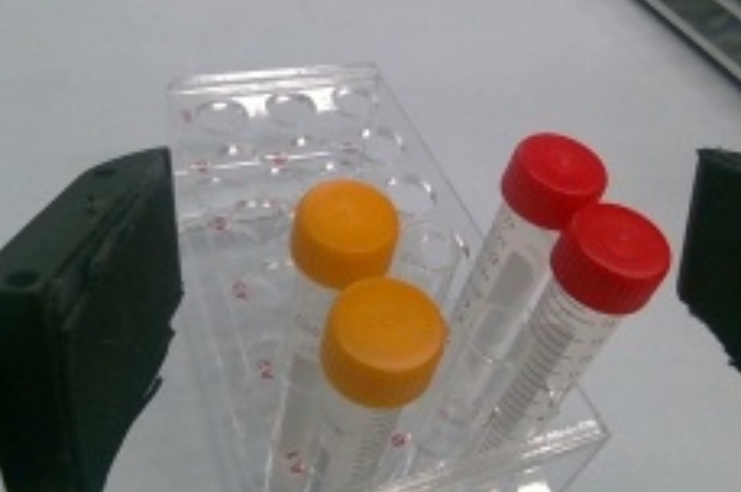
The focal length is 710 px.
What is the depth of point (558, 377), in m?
0.155
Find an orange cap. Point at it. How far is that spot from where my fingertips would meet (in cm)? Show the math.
Where the fingertips would meet: at (421, 193), depth ~ 11.2 cm
Orange cap: at (386, 325), depth ~ 12.5 cm
Forward = object depth - fingertip depth = 12.5 - 11.2 = 1.3 cm
Right of the fingertips ~ -0.5 cm
Down from the fingertips ~ 2.4 cm
Total distance = sqrt(forward**2 + right**2 + down**2) = sqrt(1.3**2 + (-0.5)**2 + 2.4**2) = 2.8 cm
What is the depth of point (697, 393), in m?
0.267
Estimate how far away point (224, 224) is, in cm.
20.1
